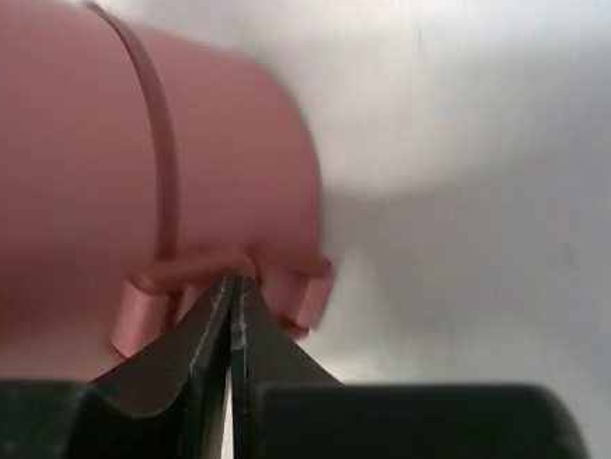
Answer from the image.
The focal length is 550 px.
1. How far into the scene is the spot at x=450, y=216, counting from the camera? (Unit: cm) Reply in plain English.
That's 16.6 centimeters.
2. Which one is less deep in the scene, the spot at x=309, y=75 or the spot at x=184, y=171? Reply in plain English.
The nearer one is the spot at x=184, y=171.
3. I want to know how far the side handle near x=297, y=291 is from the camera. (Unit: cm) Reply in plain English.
That's 18.2 centimeters.
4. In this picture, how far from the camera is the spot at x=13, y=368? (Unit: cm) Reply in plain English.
It's 11.8 centimeters away.
